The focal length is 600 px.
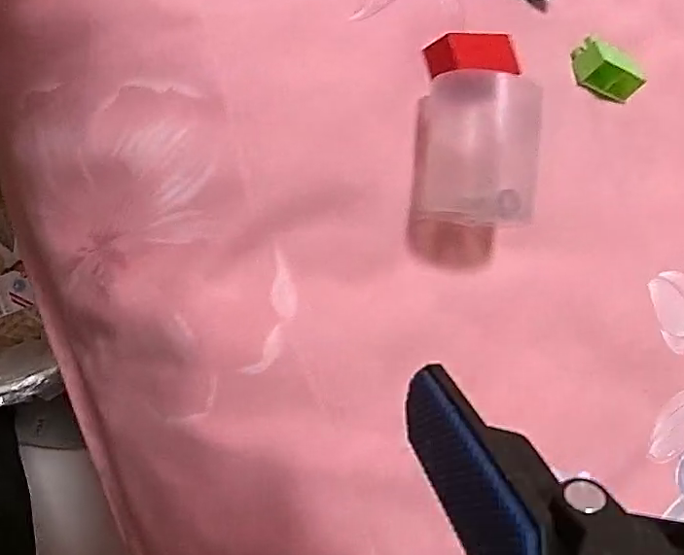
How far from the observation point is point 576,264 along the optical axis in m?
0.277

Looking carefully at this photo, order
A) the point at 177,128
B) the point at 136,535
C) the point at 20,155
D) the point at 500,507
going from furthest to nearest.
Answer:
the point at 136,535
the point at 20,155
the point at 177,128
the point at 500,507

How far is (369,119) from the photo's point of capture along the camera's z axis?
0.774 feet

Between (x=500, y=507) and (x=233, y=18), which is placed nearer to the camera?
(x=500, y=507)

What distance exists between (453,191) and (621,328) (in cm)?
13.5

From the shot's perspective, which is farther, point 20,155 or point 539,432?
point 539,432

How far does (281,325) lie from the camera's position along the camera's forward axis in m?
0.221

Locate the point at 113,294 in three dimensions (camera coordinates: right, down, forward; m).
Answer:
(-0.089, 0.008, 0.222)

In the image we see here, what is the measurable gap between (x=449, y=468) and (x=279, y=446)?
0.128m

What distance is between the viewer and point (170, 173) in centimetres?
21.1

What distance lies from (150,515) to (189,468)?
5.3cm

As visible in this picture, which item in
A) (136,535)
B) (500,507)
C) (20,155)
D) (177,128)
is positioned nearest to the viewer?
(500,507)

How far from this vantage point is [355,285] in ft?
0.764

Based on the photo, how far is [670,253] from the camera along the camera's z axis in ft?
1.019

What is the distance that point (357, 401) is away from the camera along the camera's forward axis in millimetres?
229

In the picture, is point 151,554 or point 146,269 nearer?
point 146,269

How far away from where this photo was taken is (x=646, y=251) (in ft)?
0.987

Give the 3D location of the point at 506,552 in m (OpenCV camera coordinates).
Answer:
(0.026, 0.041, 0.081)

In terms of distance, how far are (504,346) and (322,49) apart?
14.7 centimetres

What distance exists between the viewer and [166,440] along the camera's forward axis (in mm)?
229

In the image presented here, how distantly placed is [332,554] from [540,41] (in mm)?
262

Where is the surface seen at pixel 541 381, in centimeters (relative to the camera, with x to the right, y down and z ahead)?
(9.3, 4.8, 26.2)

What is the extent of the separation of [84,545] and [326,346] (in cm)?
62.2
